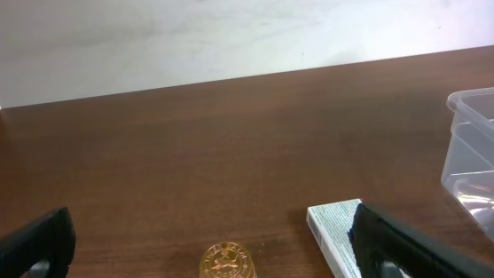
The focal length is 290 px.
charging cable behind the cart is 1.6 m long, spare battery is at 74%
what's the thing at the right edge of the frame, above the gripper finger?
clear plastic container
Move the end effector until it points at the box near (334, 235) — how far in each direction, sideways and vertical? A rough figure will do.
10 centimetres to the right / 12 centimetres down
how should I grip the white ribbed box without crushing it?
light, even squeeze on opposite sides
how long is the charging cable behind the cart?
The charging cable behind the cart is 1.6 m long.
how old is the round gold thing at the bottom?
can't tell from the photo
my fingertips and the gold-topped jar near (226, 263), less than 7.1 centimetres apart? Yes or no?
no
